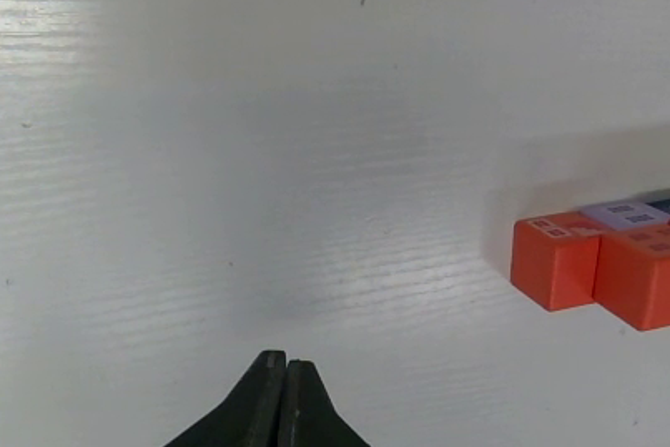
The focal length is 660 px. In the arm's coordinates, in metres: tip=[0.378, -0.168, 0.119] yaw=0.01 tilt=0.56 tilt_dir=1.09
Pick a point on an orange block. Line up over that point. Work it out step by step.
Orange block: at (655, 275)
Going straight down, the gripper lands at: (216, 235)
Offset right in the image ≈ 0.147 m
Offset up in the image ≈ -0.008 m
Image right, in the arm's axes = (cos(yaw), sin(yaw)) = (cos(0.01), sin(0.01)) = (1.000, 0.010)
Image up, in the arm's axes = (-sin(yaw), cos(yaw)) = (-0.010, 1.000)
Move = offset right × image right + offset up × image up = 0.147 × (1.000, 0.010) + (-0.008) × (-0.010, 1.000) = (0.147, -0.007) m
Goal = tip + move = (0.378, -0.168) + (0.147, -0.007) = (0.525, -0.175) m
Length of the move = √(0.147² + (-0.007)²) = 0.147 m
Lined up before the move (within 0.02 m)? 0.147 ≥ 0.02, so no
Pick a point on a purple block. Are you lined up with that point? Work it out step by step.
Purple block: at (627, 215)
Going straight down, the gripper lands at: (216, 235)
Offset right in the image ≈ 0.168 m
Offset up in the image ≈ 0.000 m
Image right, in the arm's axes = (cos(yaw), sin(yaw)) = (cos(0.01), sin(0.01)) = (1.000, 0.010)
Image up, in the arm's axes = (-sin(yaw), cos(yaw)) = (-0.010, 1.000)
Move = offset right × image right + offset up × image up = 0.168 × (1.000, 0.010) + 0.000 × (-0.010, 1.000) = (0.168, 0.002) m
Goal = tip + move = (0.378, -0.168) + (0.168, 0.002) = (0.546, -0.166) m
Length of the move = √(0.168² + 0.002²) = 0.168 m
Lined up (within 0.02 m)? 0.168 ≥ 0.02, so no
